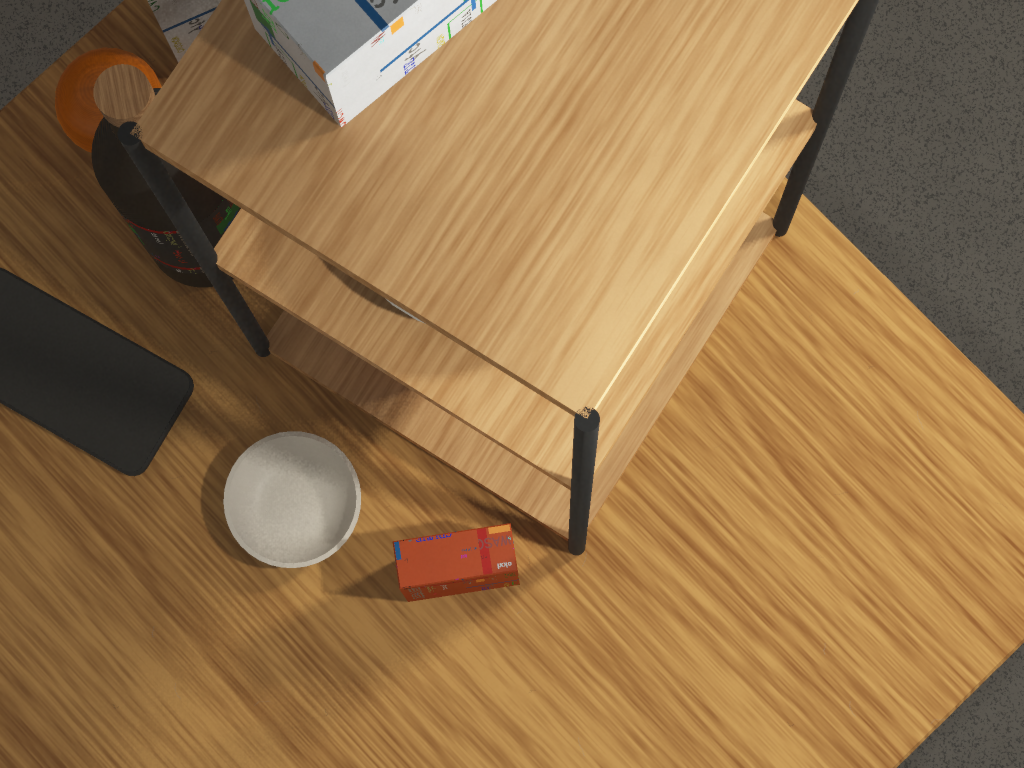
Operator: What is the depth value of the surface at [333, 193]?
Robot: 105 centimetres
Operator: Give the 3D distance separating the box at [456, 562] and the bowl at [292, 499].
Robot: 14 centimetres
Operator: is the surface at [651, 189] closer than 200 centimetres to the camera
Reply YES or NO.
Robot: YES
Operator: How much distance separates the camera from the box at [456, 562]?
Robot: 142 centimetres
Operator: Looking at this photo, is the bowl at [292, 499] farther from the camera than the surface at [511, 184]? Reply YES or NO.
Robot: YES
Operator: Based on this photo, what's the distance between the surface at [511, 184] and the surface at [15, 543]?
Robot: 60 centimetres
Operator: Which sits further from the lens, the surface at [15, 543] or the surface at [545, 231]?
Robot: the surface at [15, 543]
